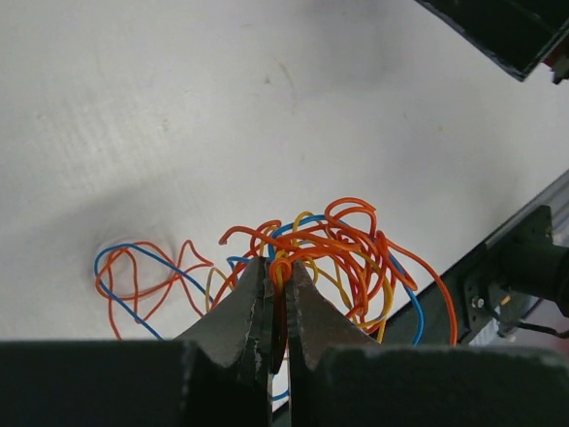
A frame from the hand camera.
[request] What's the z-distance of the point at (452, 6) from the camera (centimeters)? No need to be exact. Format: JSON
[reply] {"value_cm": 22}
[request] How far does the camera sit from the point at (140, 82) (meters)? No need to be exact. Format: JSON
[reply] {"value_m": 0.23}
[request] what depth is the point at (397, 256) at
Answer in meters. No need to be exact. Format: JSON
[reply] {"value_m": 0.38}
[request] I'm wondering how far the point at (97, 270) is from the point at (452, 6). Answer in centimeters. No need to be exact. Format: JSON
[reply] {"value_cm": 24}
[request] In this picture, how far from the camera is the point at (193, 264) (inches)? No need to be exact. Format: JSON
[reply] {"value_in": 10}
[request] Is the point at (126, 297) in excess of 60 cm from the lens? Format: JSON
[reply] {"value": false}
